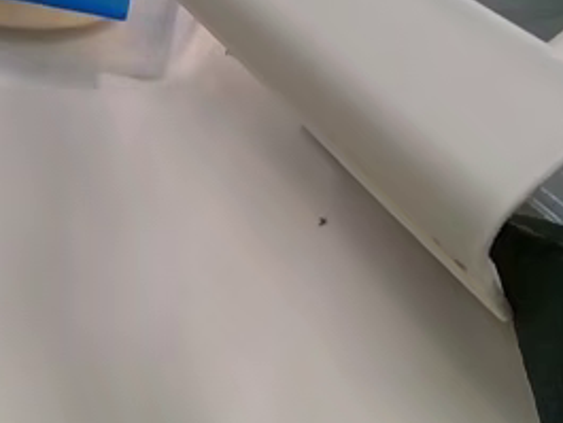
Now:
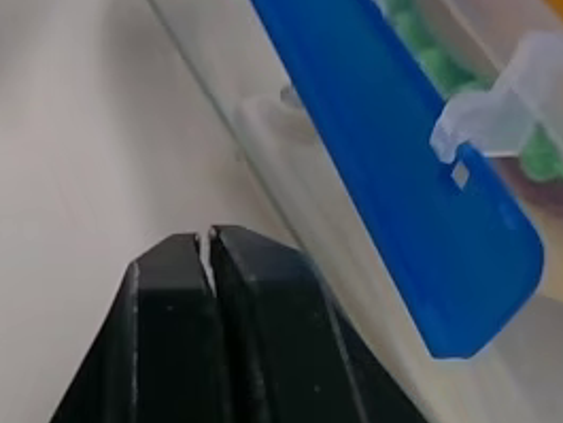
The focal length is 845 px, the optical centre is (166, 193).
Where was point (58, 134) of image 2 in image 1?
out of view
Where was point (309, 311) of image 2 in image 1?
on the gripper
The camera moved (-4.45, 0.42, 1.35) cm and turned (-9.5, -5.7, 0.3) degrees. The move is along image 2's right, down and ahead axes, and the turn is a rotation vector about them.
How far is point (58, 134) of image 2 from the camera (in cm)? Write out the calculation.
Same point in image 1: out of view, so can't triangulate
Depth: about 23.1 cm
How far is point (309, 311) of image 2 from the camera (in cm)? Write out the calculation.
Same point in image 1: it moves with the camera, so can't triangulate
Depth: about 7.3 cm
